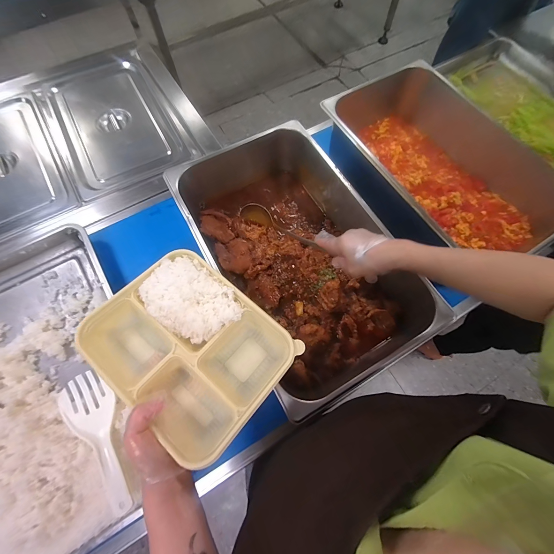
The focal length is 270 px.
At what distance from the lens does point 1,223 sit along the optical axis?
676 millimetres

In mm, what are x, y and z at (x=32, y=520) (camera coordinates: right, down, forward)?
(-366, 365, 399)

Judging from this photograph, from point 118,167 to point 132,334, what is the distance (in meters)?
0.603

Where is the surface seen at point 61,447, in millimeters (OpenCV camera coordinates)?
(-357, 282, 441)

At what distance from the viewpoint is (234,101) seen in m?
1.848

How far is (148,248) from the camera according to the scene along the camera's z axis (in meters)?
0.640

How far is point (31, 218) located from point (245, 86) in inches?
69.67

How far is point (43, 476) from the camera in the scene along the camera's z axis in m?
0.411

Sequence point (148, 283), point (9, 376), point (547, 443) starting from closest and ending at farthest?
point (547, 443)
point (148, 283)
point (9, 376)

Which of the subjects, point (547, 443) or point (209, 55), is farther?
point (209, 55)

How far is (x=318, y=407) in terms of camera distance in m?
0.390

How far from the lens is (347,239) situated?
38.0 cm

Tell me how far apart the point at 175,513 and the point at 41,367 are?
1.470 ft

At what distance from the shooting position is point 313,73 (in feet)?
6.350

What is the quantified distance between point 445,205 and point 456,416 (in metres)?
0.538

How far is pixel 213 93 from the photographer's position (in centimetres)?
183.8

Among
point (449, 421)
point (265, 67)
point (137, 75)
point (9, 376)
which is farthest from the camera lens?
point (265, 67)

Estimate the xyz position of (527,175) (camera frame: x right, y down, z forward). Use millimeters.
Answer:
(532, -215, 565)

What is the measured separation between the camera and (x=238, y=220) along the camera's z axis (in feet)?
1.976

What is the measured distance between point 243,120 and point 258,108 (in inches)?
5.85

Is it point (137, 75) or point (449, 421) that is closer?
point (449, 421)

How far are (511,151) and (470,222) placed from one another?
16.1 cm
